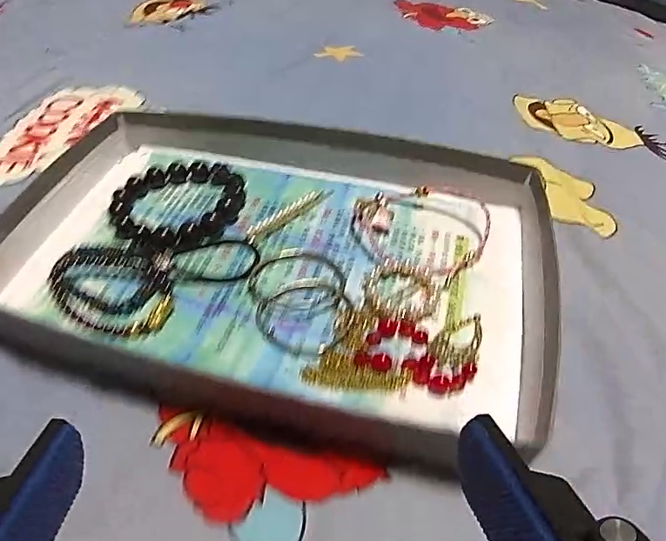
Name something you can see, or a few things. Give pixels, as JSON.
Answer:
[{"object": "pink cord bracelet", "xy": [433, 230]}]

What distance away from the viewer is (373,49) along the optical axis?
0.528m

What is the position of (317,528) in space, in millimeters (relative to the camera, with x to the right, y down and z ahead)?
(-4, 98, 188)

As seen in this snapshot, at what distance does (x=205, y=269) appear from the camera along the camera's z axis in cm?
28.8

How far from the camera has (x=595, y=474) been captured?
20.8cm

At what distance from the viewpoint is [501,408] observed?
230 mm

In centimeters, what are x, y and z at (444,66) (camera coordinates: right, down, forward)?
(11.7, -20.6, 50.9)

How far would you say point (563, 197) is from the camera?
0.357m

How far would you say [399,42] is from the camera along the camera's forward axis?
21.56 inches

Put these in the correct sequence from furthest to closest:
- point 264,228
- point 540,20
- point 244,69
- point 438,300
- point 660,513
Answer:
1. point 540,20
2. point 244,69
3. point 264,228
4. point 438,300
5. point 660,513

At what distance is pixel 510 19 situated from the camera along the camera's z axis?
2.148ft

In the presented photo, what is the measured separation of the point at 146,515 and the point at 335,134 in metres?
0.248

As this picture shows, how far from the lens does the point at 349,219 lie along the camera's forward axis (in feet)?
1.057

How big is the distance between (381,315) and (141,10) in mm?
551

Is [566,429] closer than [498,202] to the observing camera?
Yes

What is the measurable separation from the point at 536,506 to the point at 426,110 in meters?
0.395

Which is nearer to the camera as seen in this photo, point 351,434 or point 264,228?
point 351,434

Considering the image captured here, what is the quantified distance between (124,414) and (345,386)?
3.93 inches
